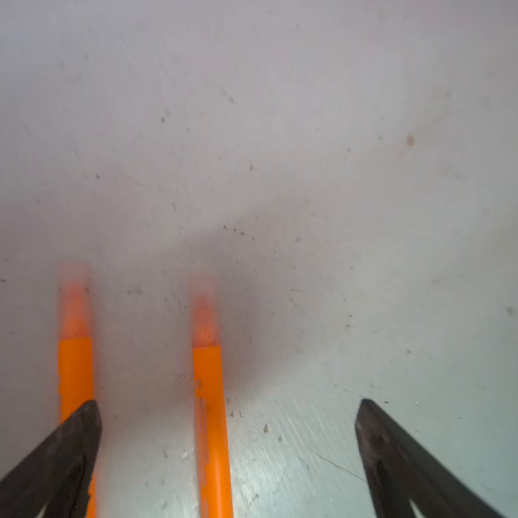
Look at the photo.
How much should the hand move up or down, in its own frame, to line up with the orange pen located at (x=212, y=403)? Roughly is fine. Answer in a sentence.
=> In the tool frame, the vertical correction needed to align with the orange pen located at (x=212, y=403) is 4 centimeters down.
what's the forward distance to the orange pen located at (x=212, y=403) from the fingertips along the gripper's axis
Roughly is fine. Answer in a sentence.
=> The remaining forward travel before the fingers are even with the orange pen located at (x=212, y=403) is 4 centimeters.
